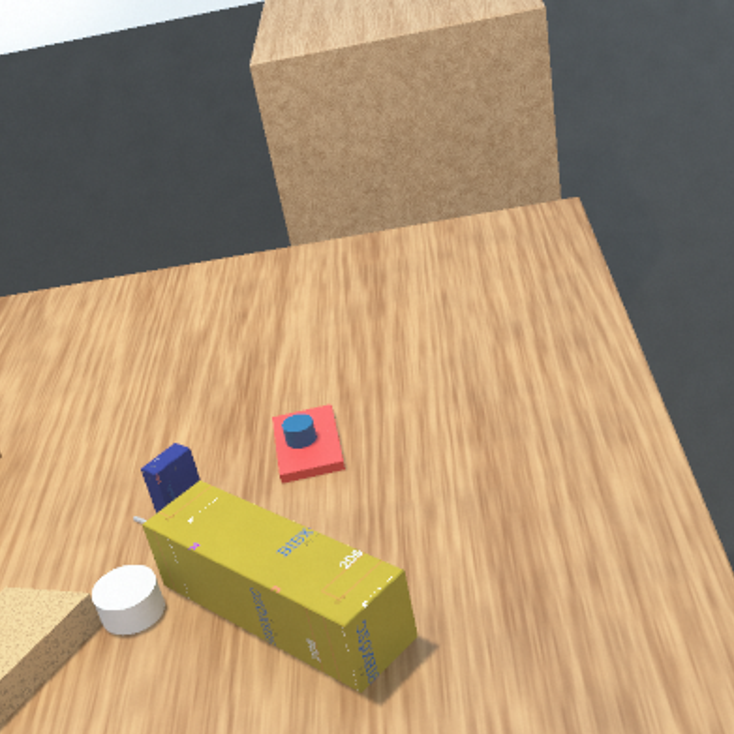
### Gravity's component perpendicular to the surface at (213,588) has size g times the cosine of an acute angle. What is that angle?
90 deg

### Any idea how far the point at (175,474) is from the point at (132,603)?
12.4 centimetres

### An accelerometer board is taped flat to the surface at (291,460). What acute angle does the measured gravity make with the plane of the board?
89 deg

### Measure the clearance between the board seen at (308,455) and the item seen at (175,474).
6.0 centimetres

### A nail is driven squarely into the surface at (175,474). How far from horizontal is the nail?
1 deg

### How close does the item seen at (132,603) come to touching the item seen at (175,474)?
6.9 centimetres

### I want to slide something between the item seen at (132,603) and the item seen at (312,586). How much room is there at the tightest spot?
0.7 centimetres

